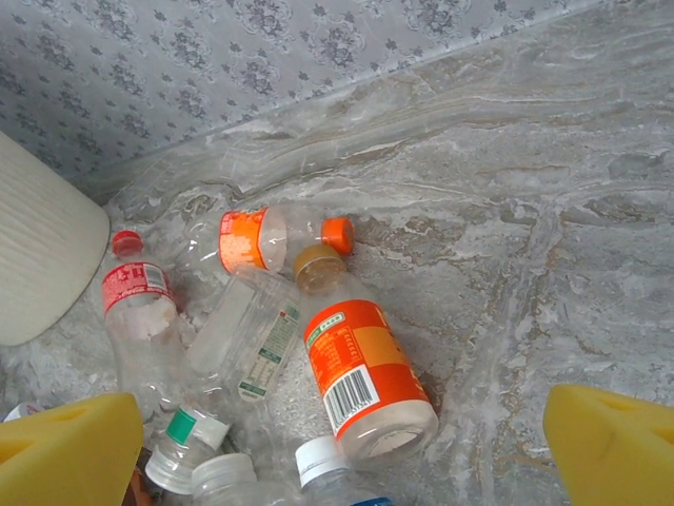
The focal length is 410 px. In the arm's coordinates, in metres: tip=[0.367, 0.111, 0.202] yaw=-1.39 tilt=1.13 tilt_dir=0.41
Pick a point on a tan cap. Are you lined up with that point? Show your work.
Tan cap: at (317, 268)
Going straight down, the gripper lands at: (489, 492)
Offset right in the image ~ -0.086 m
Offset up in the image ~ 0.152 m
Image right, in the arm's axes = (cos(yaw), sin(yaw)) = (cos(-1.39), sin(-1.39)) = (0.180, -0.984)
Image up, in the arm's axes = (-sin(yaw), cos(yaw)) = (0.984, 0.180)
Move = offset right * image right + offset up * image up = -0.086 * (0.180, -0.984) + 0.152 * (0.984, 0.180) = (0.134, 0.112) m
Target = tip + move = (0.367, 0.111) + (0.134, 0.112) = (0.501, 0.223) m
Distance to move = sqrt(0.134**2 + 0.112**2) = 0.175 m
Lined up (within 0.02 m)? 0.175 >= 0.02, so no
